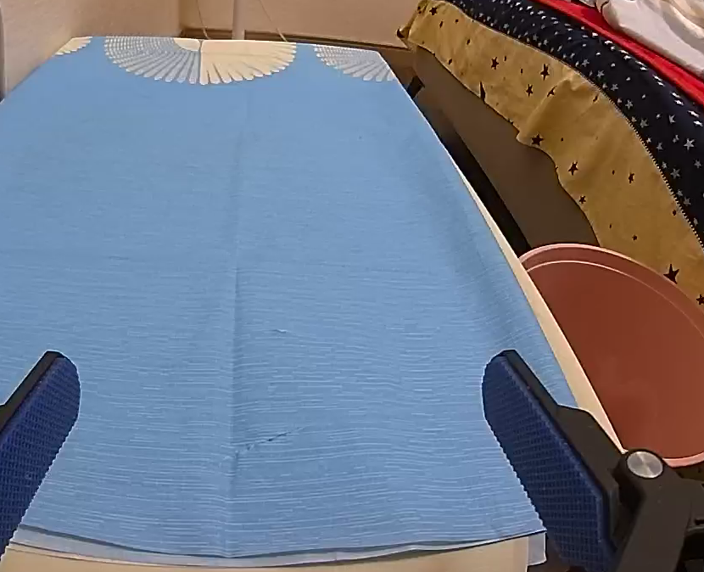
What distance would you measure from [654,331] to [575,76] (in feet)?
1.187

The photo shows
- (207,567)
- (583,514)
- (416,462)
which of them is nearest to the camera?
(583,514)

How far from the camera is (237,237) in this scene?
35.1cm

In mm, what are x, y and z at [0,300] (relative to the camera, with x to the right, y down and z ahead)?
(-207, 15, 261)

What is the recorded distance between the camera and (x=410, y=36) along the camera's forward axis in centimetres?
124.7

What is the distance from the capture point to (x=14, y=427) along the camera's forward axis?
0.248 feet

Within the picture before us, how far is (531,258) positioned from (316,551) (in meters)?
0.332

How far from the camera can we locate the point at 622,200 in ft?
1.801

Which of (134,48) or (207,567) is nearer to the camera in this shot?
(207,567)

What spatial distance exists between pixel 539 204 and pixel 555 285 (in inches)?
11.55

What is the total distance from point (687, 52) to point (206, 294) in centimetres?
66.2

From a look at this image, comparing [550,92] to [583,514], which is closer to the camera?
[583,514]

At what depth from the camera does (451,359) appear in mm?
299

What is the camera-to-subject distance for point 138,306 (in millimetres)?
286

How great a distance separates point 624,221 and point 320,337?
0.430m

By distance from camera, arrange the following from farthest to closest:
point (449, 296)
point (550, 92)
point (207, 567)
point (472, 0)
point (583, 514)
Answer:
1. point (472, 0)
2. point (550, 92)
3. point (449, 296)
4. point (207, 567)
5. point (583, 514)

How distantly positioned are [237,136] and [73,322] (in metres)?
0.261

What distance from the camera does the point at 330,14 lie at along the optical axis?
61.83 inches

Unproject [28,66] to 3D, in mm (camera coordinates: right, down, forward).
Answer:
(-383, -253, 495)

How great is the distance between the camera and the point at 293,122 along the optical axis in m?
0.500

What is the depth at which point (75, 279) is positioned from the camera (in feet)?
0.952

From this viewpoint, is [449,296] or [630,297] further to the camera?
[630,297]

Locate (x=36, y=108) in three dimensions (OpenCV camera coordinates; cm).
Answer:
(-31.6, -17.3, 43.5)
